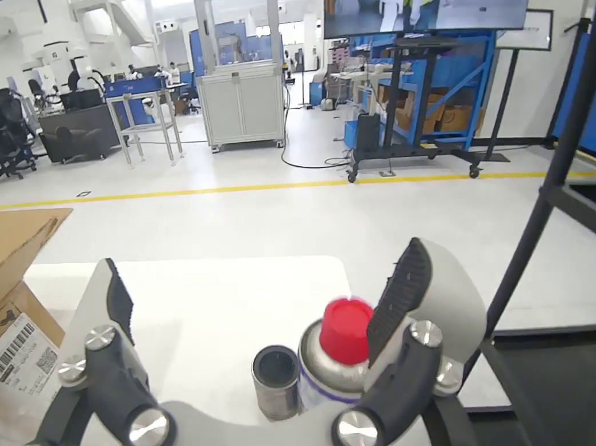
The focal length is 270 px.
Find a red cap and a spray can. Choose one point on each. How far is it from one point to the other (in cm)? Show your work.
Red cap: at (347, 317), depth ≈ 16.3 cm
Spray can: at (334, 345), depth ≈ 16.3 cm
Offset across the image ≈ 1.8 cm
Depth offset = 16.3 − 16.3 = 0.0 cm
Total distance = √(offset across the image² + depth offset²) = √(1.8² + 0.0²) = 1.8 cm
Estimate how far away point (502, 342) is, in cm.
54.3
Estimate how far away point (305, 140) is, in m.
3.504
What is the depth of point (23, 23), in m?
4.301
